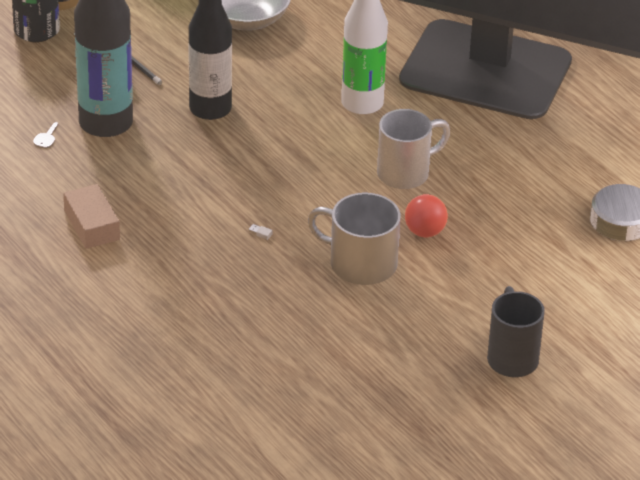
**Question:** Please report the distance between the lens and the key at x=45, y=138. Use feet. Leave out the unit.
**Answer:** 12.0

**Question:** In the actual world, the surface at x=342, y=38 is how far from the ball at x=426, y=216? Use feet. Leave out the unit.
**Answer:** 1.5

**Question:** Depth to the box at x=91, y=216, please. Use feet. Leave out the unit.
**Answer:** 11.4

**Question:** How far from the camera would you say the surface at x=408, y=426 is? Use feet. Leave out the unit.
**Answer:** 10.7

